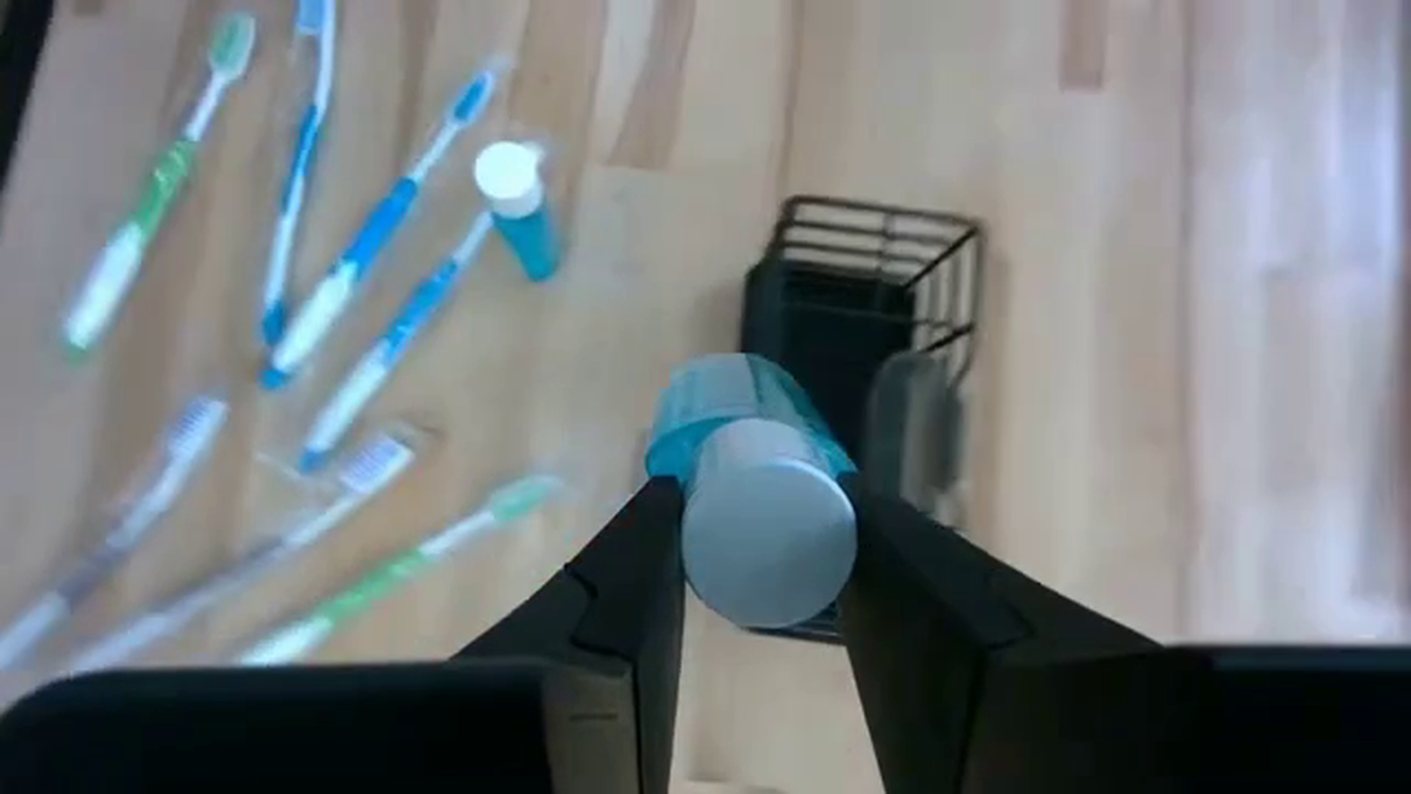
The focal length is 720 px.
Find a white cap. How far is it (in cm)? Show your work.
Location: (772, 519)
Endpoints: (684, 523), (854, 523)
Size in pixels = 854 - 684 = 170 px
Physical size: about 2.1 cm
Depth = focal length * physical size / size in pixels = 720 * 2.1 / 170 = 8.9 cm
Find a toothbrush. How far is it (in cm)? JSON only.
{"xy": [232, 43], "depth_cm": 35.5}
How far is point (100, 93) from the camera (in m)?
0.35
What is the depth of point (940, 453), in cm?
26.7
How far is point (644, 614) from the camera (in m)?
0.07
